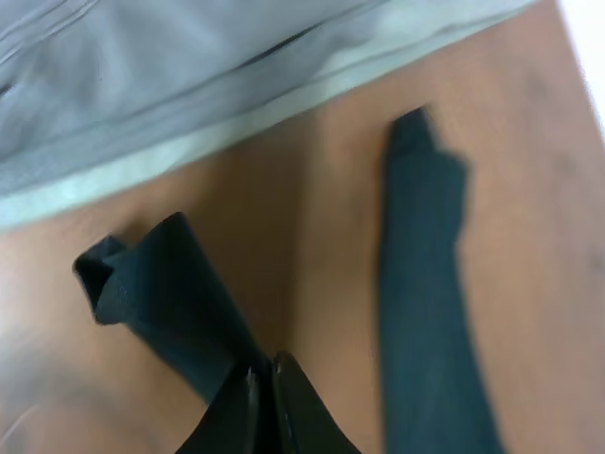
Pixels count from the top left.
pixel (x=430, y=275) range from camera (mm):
322
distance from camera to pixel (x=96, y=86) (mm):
183
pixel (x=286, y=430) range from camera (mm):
63
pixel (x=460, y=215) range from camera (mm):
345
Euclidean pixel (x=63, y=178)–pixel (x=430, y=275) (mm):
258
